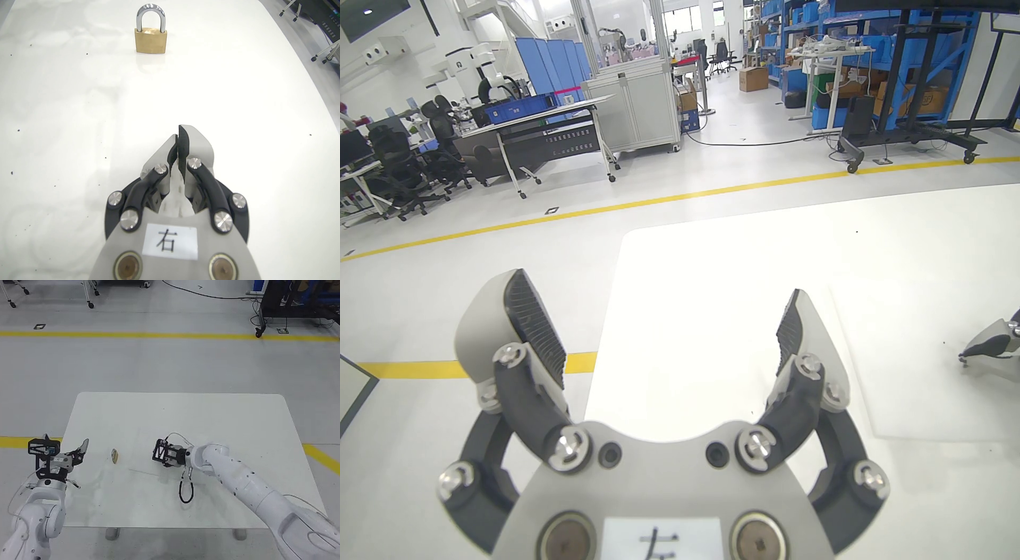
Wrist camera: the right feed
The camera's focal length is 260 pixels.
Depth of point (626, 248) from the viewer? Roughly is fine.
roughly 0.5 meters
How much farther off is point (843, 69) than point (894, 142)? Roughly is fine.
roughly 0.9 meters
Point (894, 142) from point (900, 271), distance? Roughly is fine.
roughly 2.7 meters
